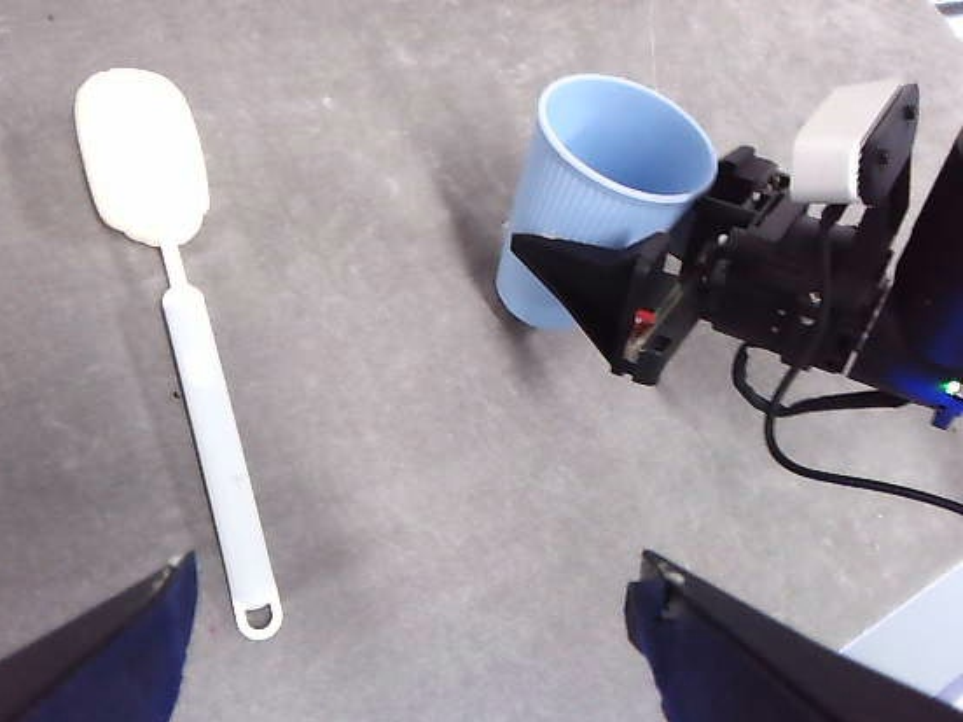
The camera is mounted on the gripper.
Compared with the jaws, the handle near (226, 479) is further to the left in the image.
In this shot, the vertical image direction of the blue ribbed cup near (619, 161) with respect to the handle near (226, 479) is up.
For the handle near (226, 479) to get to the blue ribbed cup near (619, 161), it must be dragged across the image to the right.
